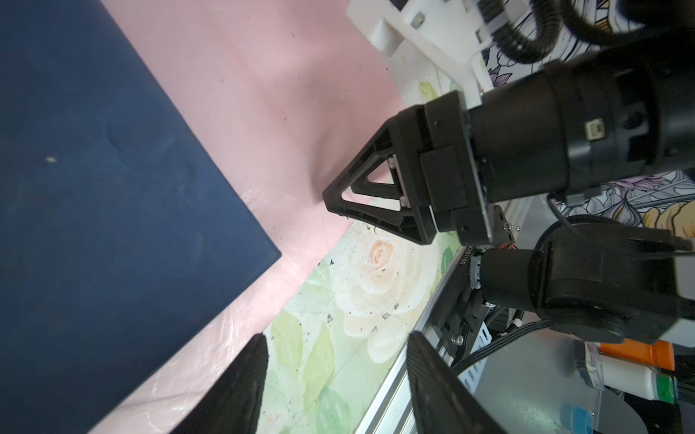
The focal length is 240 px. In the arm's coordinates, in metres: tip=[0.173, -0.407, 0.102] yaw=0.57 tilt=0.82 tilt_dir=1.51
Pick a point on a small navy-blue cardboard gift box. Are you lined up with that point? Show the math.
Small navy-blue cardboard gift box: at (113, 188)
Going straight down, the gripper lands at: (267, 307)
Gap right in the image ≈ -0.086 m
Gap up in the image ≈ 0.067 m
Image right, in the arm's axes = (cos(yaw), sin(yaw)) = (cos(0.57), sin(0.57)) = (0.842, 0.540)
Image up, in the arm's axes = (-sin(yaw), cos(yaw)) = (-0.540, 0.842)
Move = gap right * image right + gap up * image up = -0.086 * (0.842, 0.540) + 0.067 * (-0.540, 0.842) = (-0.109, 0.010) m
New position = tip + move = (0.173, -0.407) + (-0.109, 0.010) = (0.064, -0.397) m
Length of the move = sqrt((-0.109)^2 + 0.010^2) = 0.109 m
Lined up (within 0.02 m)? 0.109 >= 0.02, so no
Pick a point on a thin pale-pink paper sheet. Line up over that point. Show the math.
Thin pale-pink paper sheet: at (263, 94)
Going straight down, the gripper lands at: (267, 307)
Gap right in the image ≈ -0.010 m
Gap up in the image ≈ 0.143 m
Image right, in the arm's axes = (cos(yaw), sin(yaw)) = (cos(0.57), sin(0.57)) = (0.842, 0.540)
Image up, in the arm's axes = (-sin(yaw), cos(yaw)) = (-0.540, 0.842)
Move = gap right * image right + gap up * image up = -0.010 * (0.842, 0.540) + 0.143 * (-0.540, 0.842) = (-0.086, 0.115) m
New position = tip + move = (0.173, -0.407) + (-0.086, 0.115) = (0.087, -0.292) m
Length of the move = sqrt((-0.086)^2 + 0.115^2) = 0.144 m
Lined up already (within 0.02 m)? 0.144 >= 0.02, so no
